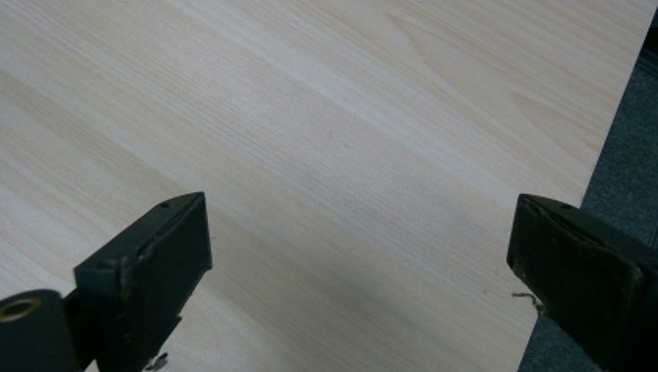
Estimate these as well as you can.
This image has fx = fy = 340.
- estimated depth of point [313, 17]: 19.8 centimetres
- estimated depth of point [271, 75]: 18.5 centimetres
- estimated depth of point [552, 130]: 19.2 centimetres
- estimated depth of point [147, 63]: 18.0 centimetres
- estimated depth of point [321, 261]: 15.9 centimetres
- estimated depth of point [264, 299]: 15.2 centimetres
